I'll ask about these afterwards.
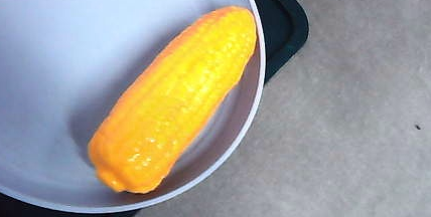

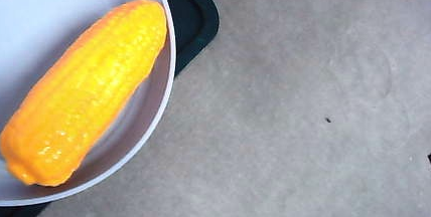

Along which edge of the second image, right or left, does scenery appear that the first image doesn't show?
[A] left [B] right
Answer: B
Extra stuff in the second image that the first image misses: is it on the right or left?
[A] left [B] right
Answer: B
